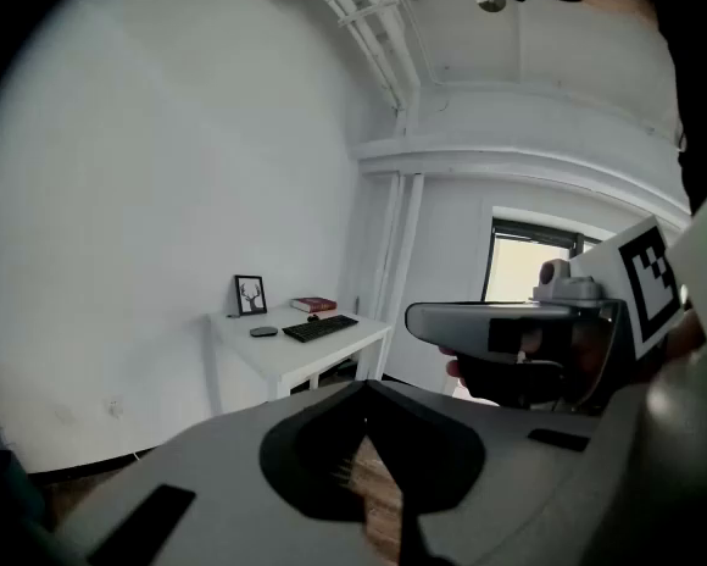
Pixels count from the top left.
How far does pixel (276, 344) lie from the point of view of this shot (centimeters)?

59.3 cm.

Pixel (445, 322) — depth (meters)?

0.079 m.

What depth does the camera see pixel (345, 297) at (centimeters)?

172.4 cm.

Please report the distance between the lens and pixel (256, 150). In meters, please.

0.768 m.

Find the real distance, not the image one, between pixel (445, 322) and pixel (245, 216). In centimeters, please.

100.7 cm.

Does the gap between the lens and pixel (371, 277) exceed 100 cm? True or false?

True.

